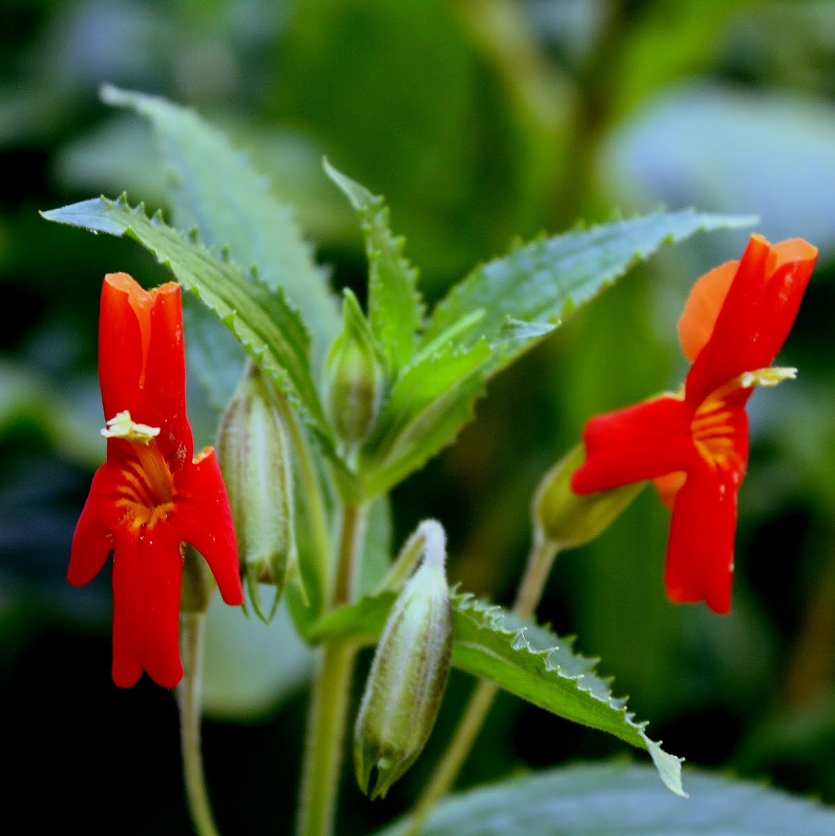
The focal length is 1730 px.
* **lens-to-elongated seed pod at (x=406, y=673) distance:** 16 centimetres.
* **the red flower at (x=150, y=483) distance from lens:** 16 centimetres.
